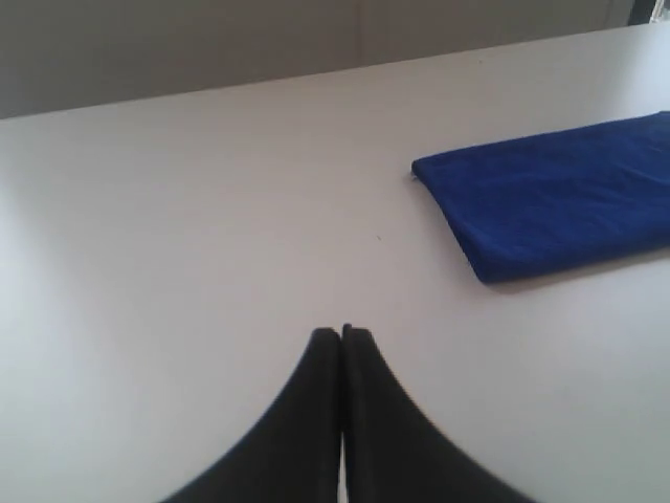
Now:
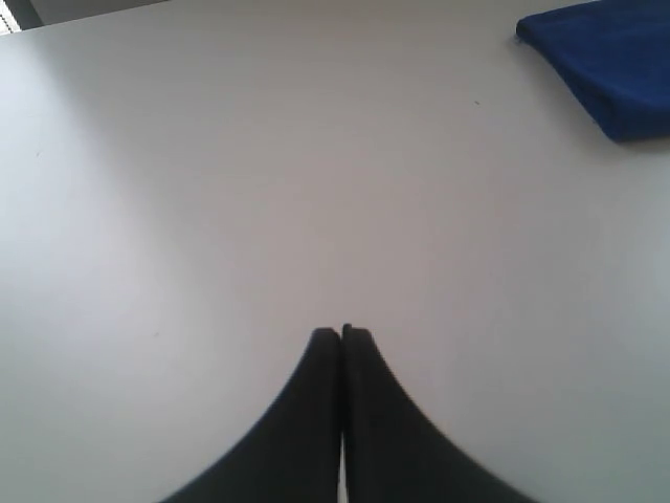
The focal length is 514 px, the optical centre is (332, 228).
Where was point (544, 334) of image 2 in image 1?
hidden
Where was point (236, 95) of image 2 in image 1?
[170, 216]
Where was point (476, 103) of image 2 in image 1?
[379, 237]
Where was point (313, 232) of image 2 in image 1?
[241, 365]
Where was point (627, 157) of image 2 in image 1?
[491, 297]
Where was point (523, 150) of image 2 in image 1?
[414, 286]
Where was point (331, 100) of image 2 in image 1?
[257, 226]
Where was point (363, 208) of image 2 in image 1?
[284, 340]
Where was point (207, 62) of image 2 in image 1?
[143, 177]
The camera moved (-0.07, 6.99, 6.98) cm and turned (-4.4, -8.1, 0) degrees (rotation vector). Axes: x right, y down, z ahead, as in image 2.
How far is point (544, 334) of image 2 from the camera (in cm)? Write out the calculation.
Same point in image 1: hidden, so can't triangulate
Depth ~ 25.2 cm
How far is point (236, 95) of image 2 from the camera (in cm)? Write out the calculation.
Same point in image 1: (170, 216)
Lens distortion: small
Corrected for the turn = (170, 216) rotated by (4.4, 8.1, 0) degrees = (246, 177)
Parallax in y = 177 - 95 = 82 px
Pixels from centre = 177 - 228 = -51 px
Depth = (focal length * move down - pixels from centre * move ahead) / parallax = (514 * 6.99 - (-51) * 6.98) / 82 = (3592.86 - (-355.98)) / 82 = 3948.84 / 82 = 48.2 cm
